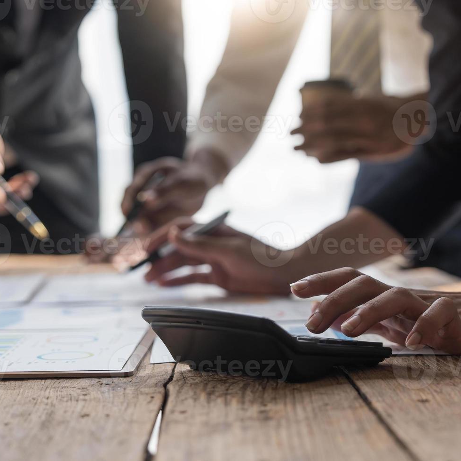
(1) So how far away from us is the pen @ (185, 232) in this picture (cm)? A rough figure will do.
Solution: 90 centimetres
